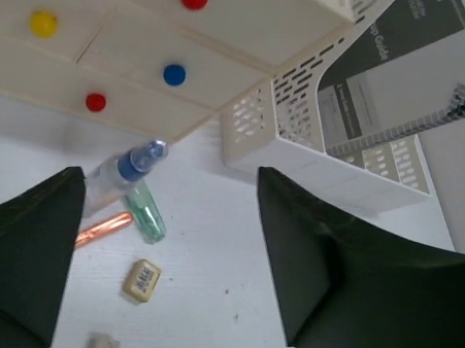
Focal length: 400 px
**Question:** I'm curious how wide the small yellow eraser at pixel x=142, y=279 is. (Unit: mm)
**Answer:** 25 mm, roughly.

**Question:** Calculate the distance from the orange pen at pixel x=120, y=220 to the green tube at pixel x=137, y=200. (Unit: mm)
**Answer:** About 35 mm.

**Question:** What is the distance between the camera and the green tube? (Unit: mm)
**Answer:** 399 mm from the camera.

